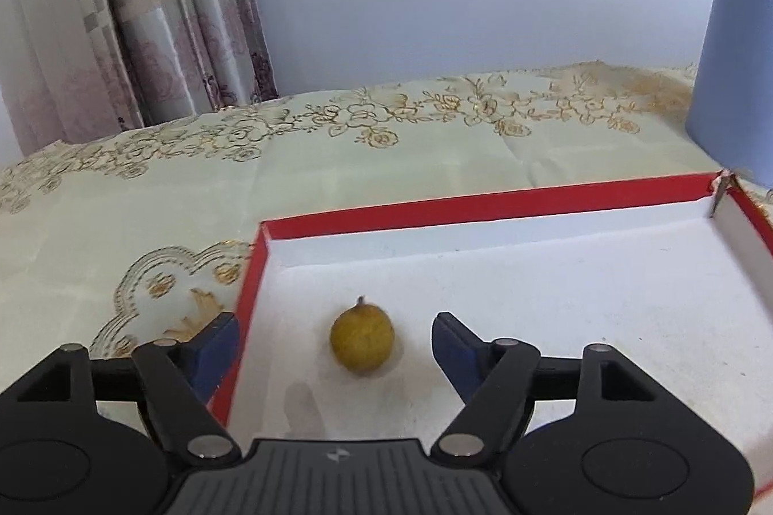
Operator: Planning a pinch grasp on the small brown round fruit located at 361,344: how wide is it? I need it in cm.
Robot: It's about 3.2 cm across.
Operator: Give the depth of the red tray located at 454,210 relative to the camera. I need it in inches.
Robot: Estimated at 9.3 in.
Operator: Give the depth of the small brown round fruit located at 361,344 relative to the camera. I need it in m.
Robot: Maybe 0.184 m.
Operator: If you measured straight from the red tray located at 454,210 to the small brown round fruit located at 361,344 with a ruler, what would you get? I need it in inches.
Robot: Somewhere around 3.9 in.
